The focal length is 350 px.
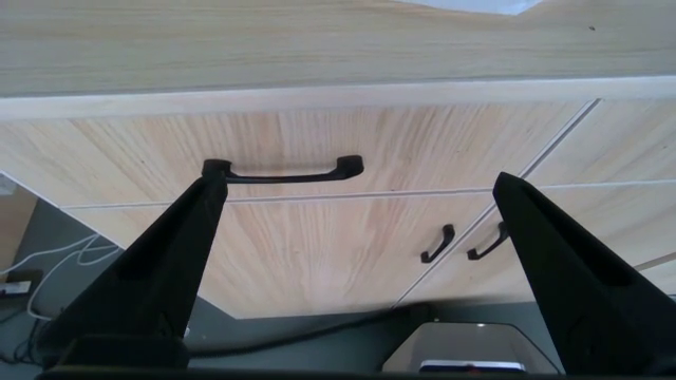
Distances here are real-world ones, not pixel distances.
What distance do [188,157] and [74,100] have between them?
79mm

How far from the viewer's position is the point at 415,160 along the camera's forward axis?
0.290m

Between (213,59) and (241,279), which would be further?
(241,279)

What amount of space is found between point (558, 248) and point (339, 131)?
17.5 cm

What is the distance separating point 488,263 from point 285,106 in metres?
0.498

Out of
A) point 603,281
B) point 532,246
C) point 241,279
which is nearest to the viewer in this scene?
point 603,281

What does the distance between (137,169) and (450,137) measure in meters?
0.245

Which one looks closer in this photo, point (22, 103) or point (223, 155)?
point (22, 103)

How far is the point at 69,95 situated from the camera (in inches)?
7.99

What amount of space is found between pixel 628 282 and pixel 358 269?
19.68 inches

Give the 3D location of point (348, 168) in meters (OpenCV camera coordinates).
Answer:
(0.007, -0.021, 0.276)

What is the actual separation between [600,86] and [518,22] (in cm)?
6.7

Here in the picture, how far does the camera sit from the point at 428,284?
27.89 inches

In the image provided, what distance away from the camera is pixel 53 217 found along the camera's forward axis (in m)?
1.054

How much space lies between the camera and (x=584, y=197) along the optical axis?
1.248 ft

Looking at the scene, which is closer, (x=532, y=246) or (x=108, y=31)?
(x=532, y=246)

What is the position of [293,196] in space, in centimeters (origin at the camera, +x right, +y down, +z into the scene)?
(-4.4, 0.2, 33.3)

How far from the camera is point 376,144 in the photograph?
266mm

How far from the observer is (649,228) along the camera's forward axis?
492 millimetres

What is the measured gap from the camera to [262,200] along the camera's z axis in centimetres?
33.6

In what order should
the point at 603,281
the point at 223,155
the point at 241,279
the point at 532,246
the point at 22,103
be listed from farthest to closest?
the point at 241,279
the point at 223,155
the point at 22,103
the point at 532,246
the point at 603,281

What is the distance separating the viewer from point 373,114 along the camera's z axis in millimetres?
236

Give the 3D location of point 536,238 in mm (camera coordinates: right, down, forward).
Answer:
(60, 13, 107)
